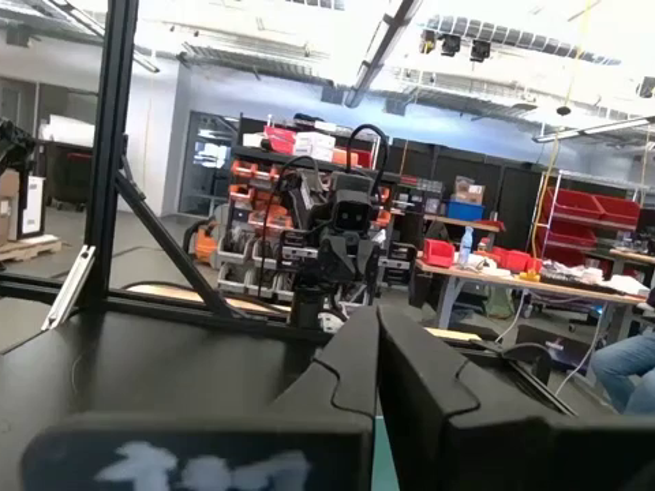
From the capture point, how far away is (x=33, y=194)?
368.0cm

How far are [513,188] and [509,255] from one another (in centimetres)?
191.8

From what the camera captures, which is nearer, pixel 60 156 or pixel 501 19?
pixel 501 19

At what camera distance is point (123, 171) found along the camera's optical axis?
2.325ft

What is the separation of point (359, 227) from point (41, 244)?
3.913 metres

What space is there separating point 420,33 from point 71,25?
3628 mm

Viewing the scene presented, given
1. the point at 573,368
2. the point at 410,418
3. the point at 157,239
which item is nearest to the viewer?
the point at 410,418

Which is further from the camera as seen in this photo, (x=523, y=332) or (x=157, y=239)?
(x=523, y=332)

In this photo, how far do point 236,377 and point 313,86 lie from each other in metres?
4.780

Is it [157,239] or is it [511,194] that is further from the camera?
[511,194]

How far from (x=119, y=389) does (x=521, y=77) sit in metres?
4.777

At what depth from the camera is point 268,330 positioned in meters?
0.742

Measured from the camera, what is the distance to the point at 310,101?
16.219 ft

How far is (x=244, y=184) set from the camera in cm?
234.4

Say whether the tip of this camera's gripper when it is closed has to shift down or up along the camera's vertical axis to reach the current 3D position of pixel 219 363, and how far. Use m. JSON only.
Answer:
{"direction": "down", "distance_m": 0.143}

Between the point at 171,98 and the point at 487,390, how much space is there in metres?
5.337

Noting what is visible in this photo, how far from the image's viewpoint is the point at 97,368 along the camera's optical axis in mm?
530

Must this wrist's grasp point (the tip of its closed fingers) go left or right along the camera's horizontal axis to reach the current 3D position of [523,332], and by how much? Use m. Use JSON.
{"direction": "right", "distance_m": 1.524}

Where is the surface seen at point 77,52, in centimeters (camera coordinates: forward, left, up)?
(467.5, 265.8, 204.9)

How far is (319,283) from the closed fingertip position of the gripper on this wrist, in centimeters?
65.4

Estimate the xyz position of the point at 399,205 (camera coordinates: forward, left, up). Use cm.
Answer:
(276.0, -44.7, 25.1)

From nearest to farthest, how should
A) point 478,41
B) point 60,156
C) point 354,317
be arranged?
point 354,317 → point 478,41 → point 60,156

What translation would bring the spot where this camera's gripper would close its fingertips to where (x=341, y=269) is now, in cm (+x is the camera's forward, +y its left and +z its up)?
(44.1, -0.6, -1.1)

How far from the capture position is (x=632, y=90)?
4186mm

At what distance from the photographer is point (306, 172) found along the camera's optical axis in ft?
2.803

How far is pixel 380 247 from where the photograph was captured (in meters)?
0.579

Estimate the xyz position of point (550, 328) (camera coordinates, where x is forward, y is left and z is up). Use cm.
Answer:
(366.0, -186.7, -69.2)
